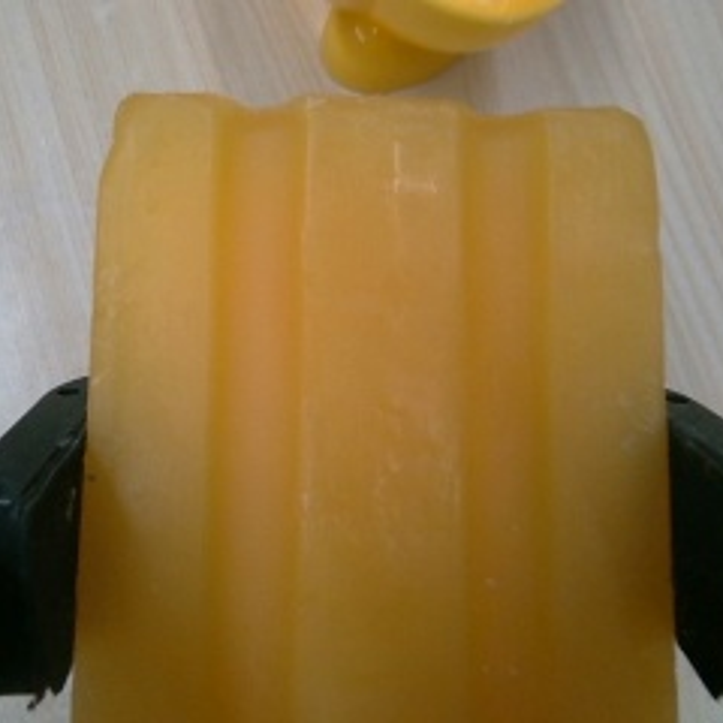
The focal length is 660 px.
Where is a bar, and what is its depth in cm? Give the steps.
Position in the image: (381, 408)
Endpoints: (88, 408), (664, 408)
Size in pixels = 664 - 88 = 576 px
True size ~ 6.6 cm
Depth = focal length * true size / size in pixels = 660 * 6.6 / 576 = 7.6 cm
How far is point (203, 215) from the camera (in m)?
0.077
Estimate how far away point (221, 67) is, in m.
0.182
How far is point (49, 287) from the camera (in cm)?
16.8
